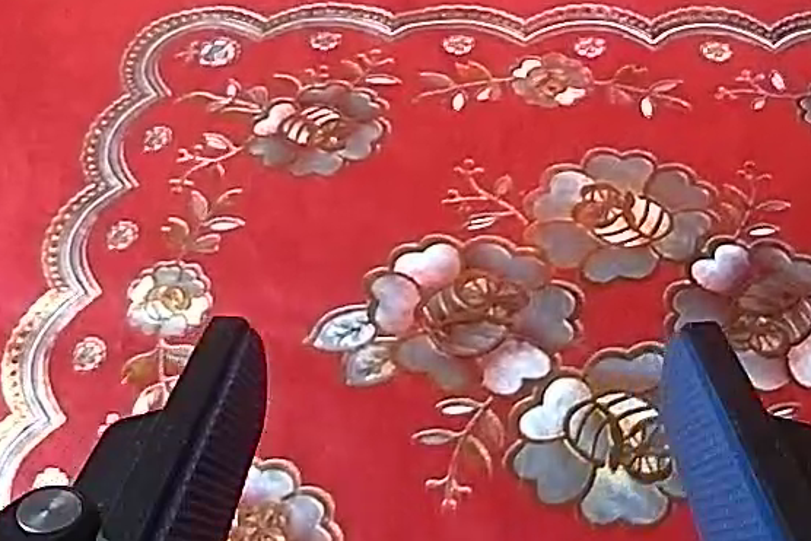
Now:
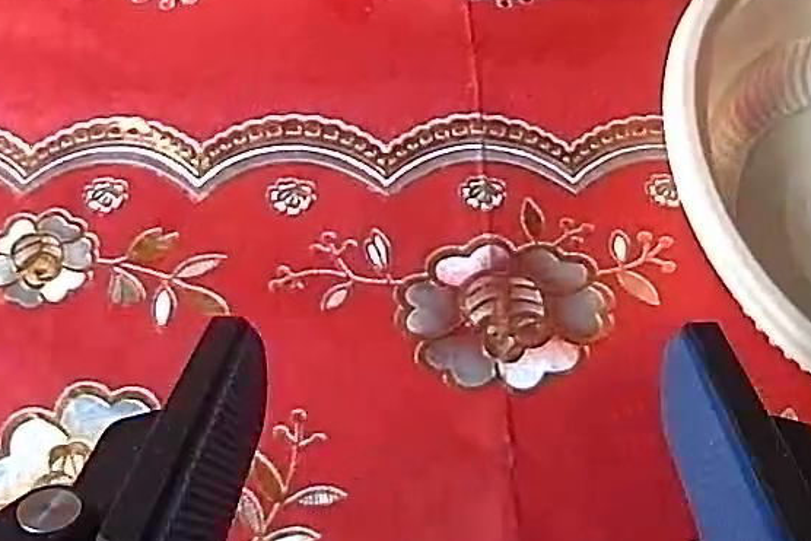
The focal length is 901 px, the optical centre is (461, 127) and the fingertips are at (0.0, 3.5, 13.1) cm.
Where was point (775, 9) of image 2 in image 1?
out of view
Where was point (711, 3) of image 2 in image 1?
out of view
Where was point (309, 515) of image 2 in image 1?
[771, 216]
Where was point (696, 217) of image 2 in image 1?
out of view
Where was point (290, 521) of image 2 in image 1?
[759, 220]
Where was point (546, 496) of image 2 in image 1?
out of view
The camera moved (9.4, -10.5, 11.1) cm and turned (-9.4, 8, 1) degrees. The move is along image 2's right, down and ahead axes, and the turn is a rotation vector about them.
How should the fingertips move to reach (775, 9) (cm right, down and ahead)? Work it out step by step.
In image 1: out of view, so can't triangulate
Depth by eye ≈ 23.2 cm
Right of the camera ≈ 8.5 cm
Down from the camera ≈ -3.2 cm
Offset = (right, down, depth) - fingertips = (8.5, -3.2, 23.2) - (0.0, 3.5, 13.1) = (8.5, -6.7, 10.1) cm
Between the fingers? no
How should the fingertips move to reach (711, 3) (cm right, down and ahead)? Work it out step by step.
In image 1: out of view, so can't triangulate
Depth by eye ≈ 21.4 cm
Right of the camera ≈ 6.1 cm
Down from the camera ≈ -3.0 cm
Offset = (right, down, depth) - fingertips = (6.1, -3.0, 21.4) - (0.0, 3.5, 13.1) = (6.1, -6.5, 8.3) cm
Between the fingers? no
